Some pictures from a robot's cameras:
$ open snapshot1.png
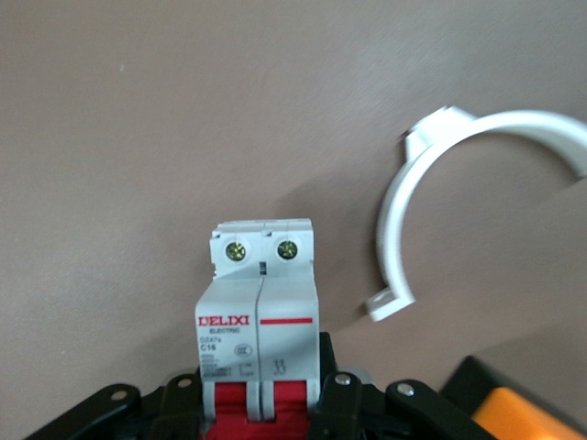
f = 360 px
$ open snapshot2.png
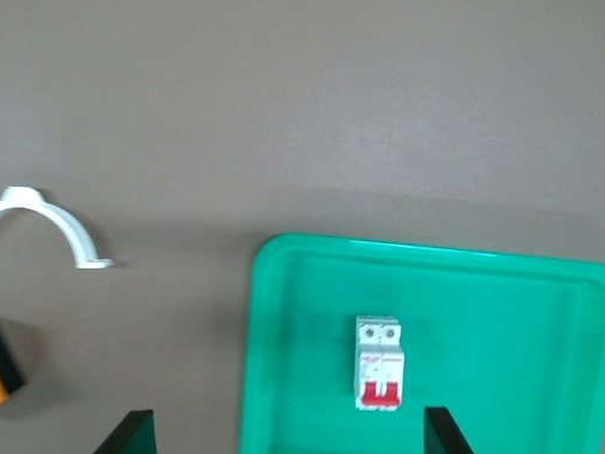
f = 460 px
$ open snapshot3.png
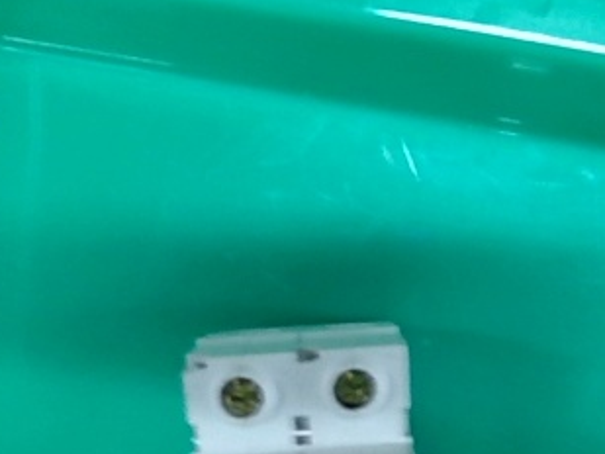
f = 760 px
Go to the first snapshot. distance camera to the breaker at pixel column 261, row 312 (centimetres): 10.7
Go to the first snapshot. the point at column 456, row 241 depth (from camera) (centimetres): 19.0
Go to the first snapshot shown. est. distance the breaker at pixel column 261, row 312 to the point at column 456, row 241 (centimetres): 12.8
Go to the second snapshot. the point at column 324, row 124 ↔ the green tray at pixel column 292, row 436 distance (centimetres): 30.3
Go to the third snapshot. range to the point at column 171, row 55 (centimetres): 16.4
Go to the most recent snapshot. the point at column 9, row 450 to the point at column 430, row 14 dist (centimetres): 13.4
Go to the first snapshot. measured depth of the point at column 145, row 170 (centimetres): 19.1
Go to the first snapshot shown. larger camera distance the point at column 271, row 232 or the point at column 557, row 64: point at column 557, row 64
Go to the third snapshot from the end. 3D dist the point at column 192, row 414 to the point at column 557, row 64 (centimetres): 22.2
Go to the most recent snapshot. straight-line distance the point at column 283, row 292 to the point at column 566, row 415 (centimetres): 6.7
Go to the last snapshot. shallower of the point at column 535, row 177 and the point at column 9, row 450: point at column 535, row 177
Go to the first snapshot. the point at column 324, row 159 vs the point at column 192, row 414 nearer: point at column 192, row 414
